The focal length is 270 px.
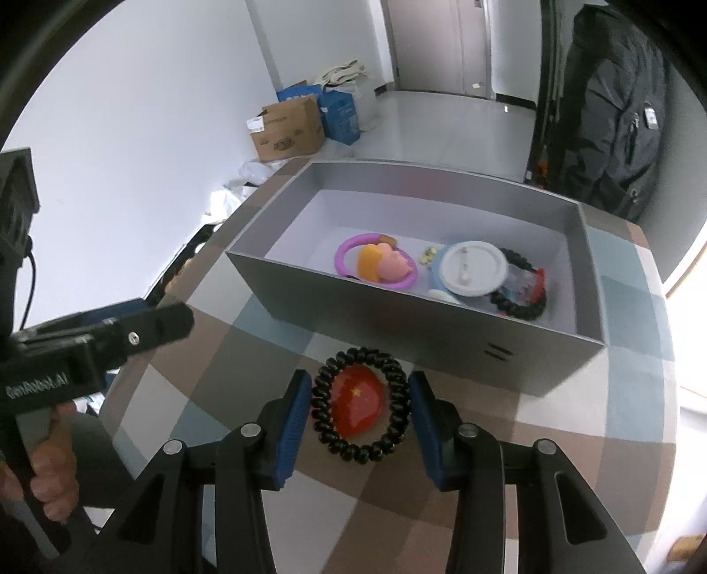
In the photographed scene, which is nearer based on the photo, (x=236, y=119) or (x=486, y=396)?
(x=486, y=396)

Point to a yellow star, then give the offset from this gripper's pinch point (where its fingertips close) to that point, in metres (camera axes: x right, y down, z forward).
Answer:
(356, 392), offset (-0.003, 0.004, -0.004)

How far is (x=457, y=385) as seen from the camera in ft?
0.441

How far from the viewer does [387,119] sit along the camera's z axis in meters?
1.395

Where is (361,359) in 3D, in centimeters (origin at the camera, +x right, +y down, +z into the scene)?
(0.0, 2.5, 12.8)

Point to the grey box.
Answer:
[442, 335]

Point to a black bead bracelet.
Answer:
[359, 450]

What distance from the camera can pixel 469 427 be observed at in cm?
7.5

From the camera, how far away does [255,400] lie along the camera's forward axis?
0.147 metres

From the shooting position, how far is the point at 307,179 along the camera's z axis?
6.81 inches

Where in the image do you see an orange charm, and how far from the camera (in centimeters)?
(375,263), 16.5 centimeters

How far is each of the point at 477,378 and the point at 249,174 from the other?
45.41 inches

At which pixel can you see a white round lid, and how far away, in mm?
[475, 266], 148 mm

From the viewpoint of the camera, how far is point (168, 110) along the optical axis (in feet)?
1.860

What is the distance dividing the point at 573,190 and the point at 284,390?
503 millimetres

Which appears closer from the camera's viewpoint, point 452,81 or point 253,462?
point 253,462

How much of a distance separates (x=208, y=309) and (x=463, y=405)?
19.2 cm

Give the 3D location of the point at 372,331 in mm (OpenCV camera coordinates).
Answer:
(6, 12, 133)

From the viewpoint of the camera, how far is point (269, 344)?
0.167m

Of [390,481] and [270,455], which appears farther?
[390,481]

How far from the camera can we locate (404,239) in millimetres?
196

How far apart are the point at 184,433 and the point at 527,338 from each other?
7.75 inches
